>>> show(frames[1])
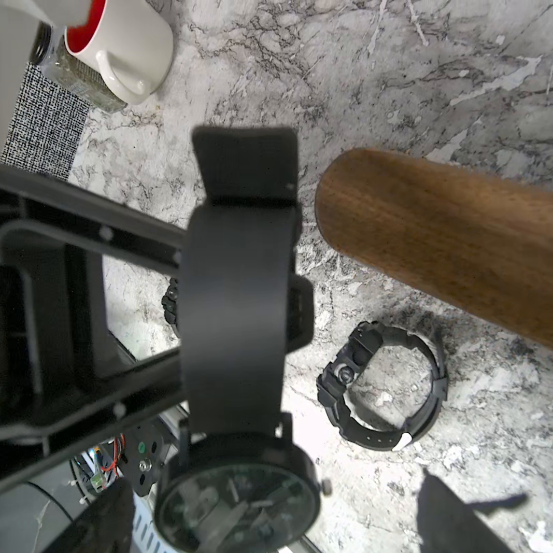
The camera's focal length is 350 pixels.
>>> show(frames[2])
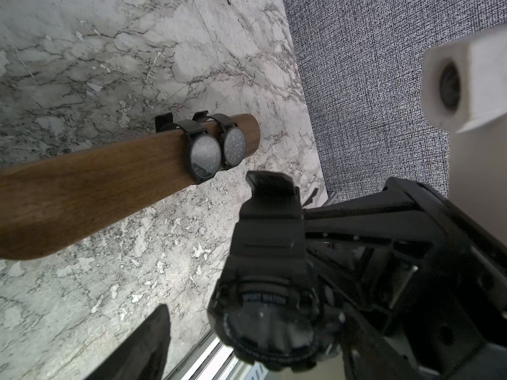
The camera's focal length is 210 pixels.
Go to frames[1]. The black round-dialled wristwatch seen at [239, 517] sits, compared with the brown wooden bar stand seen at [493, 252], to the left in the photo.
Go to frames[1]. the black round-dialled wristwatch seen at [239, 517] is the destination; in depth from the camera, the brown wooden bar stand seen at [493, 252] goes closer
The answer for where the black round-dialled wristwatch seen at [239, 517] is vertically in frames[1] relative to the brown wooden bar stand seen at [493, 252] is down.
